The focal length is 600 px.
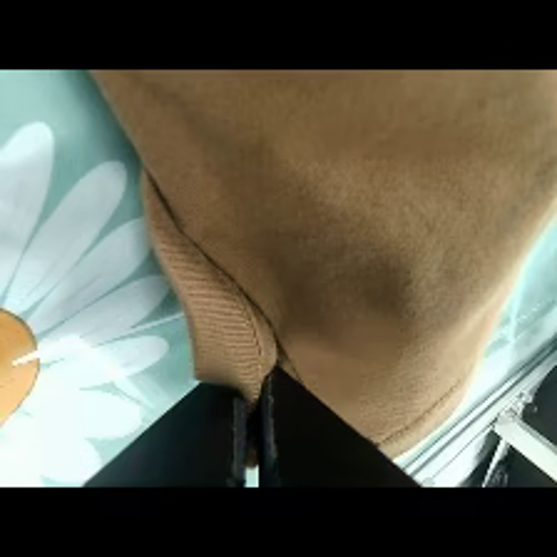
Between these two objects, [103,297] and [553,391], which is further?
[553,391]

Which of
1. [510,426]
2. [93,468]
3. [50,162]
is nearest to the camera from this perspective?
[50,162]

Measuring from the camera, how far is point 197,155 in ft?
0.467

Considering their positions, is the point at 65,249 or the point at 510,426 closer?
the point at 65,249

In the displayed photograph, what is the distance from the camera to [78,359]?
0.157 m

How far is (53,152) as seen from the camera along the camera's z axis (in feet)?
0.424

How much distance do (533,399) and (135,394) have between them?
49.0 cm

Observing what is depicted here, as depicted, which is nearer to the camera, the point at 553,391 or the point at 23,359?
the point at 23,359

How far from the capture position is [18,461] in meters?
0.156

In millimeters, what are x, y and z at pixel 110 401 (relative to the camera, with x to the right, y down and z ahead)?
(-43, 33, 172)

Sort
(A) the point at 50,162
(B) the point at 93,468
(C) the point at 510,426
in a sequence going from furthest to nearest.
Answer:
(C) the point at 510,426 → (B) the point at 93,468 → (A) the point at 50,162

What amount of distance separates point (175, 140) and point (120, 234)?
1.13 inches

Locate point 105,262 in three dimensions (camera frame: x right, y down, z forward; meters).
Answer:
(-0.039, -0.007, 0.151)

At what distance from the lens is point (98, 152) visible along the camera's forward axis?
13.8cm

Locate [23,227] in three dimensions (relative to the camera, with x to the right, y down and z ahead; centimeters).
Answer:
(-5.2, -1.3, 13.1)

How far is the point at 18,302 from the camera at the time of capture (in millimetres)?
138

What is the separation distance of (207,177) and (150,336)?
2.12 inches

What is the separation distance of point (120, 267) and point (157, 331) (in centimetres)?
2.8

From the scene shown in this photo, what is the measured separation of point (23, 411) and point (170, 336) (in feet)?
0.154

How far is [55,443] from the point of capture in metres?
0.163

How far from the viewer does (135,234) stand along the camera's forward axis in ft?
0.509

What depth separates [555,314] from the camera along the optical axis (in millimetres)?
562
